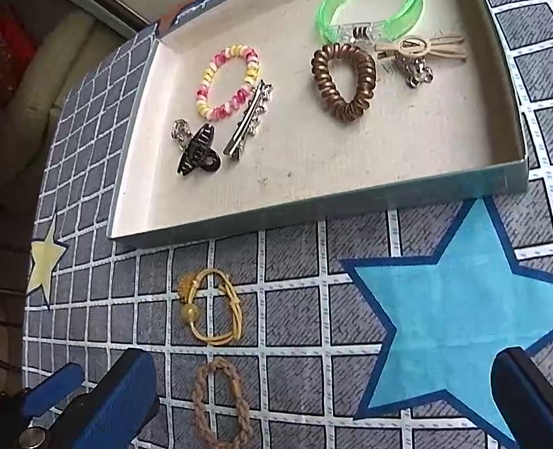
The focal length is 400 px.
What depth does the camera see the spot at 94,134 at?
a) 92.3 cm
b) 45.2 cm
b
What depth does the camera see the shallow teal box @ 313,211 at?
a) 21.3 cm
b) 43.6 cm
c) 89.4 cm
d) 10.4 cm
a
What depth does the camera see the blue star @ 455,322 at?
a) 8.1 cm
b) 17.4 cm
b
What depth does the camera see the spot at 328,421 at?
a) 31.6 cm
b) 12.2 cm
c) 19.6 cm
c
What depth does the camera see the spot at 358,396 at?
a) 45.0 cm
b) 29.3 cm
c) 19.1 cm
c
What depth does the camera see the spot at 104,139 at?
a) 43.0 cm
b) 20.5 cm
a
